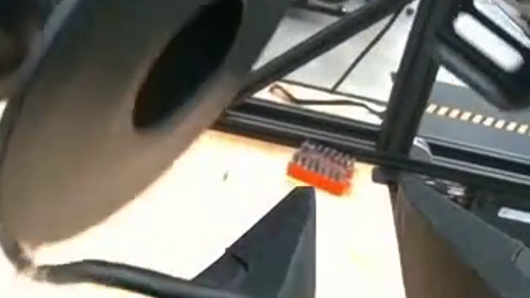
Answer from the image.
* **lateral correction for the small round black disc seen at 133,36:** left
* **the small round black disc seen at 133,36 depth (from camera):** 6.0 centimeters
* **the small round black disc seen at 133,36 vert. offset from the tool axis, wrist cam:** 4.4 centimeters up
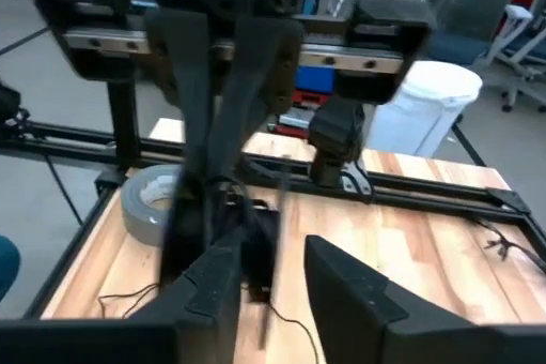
* **lateral correction for the blurred dark disc seen at 185,223:** left
* **the blurred dark disc seen at 185,223 depth (from camera):** 13.7 centimeters
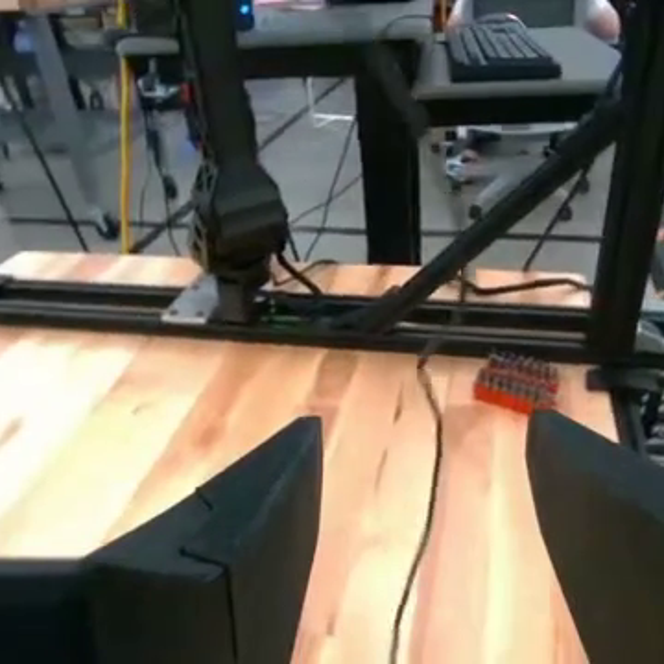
* **lateral correction for the small red ribbed block seen at 517,382:** right
* **the small red ribbed block seen at 517,382 depth (from camera):** 52.2 centimeters
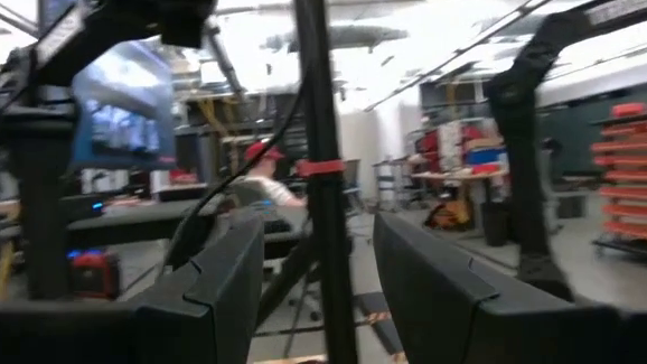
* **the dark upright post seen at 317,186 depth (from camera):** 43.0 centimeters
